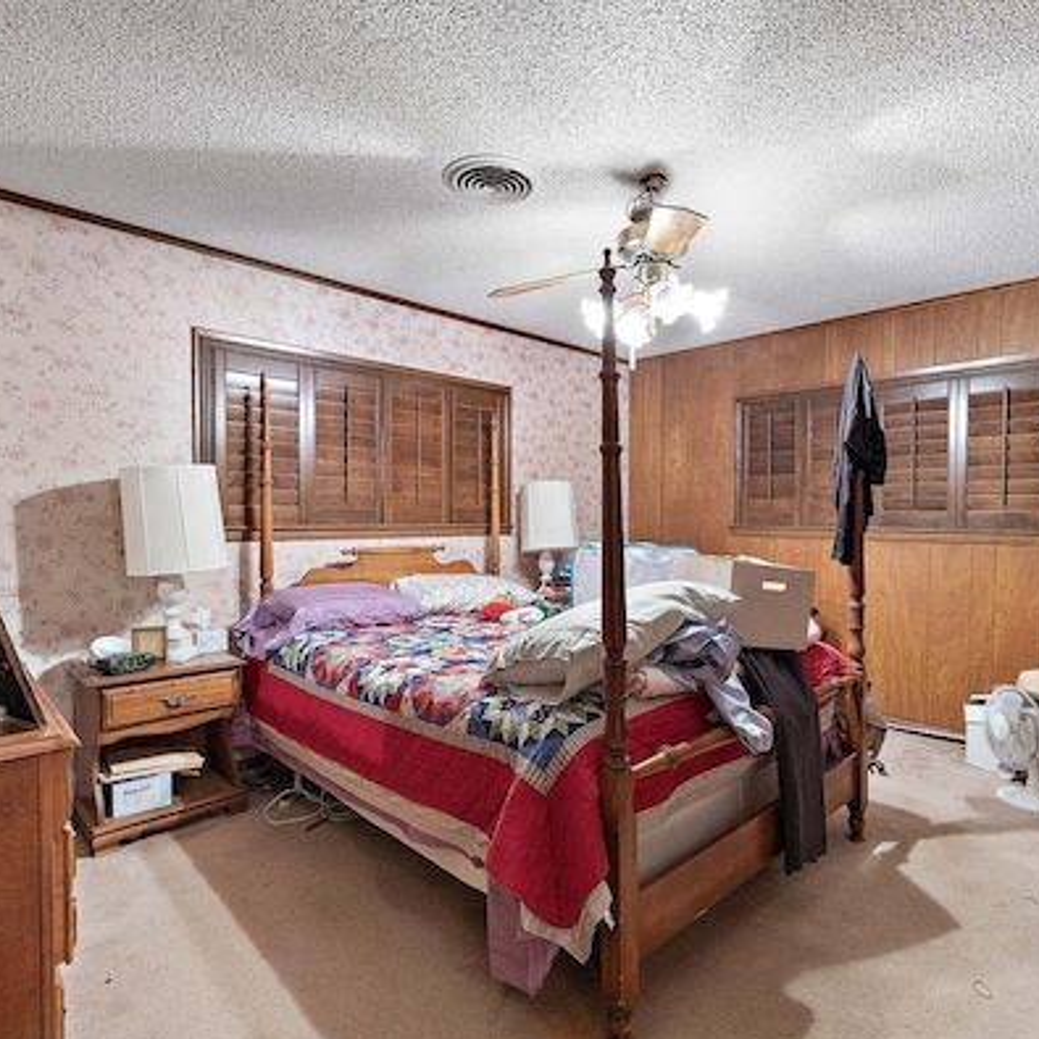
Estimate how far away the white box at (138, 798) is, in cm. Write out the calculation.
Endpoints: (104, 802), (173, 789)
Physical size ≈ 28.1 cm
Apparent size = √((173 - 104)² + (802 - 789)²) = 70 px
Focal length ≈ 710 px
Distance = focal length × physical size / apparent size = 710 × 28.1 / 70 = 285.0 cm
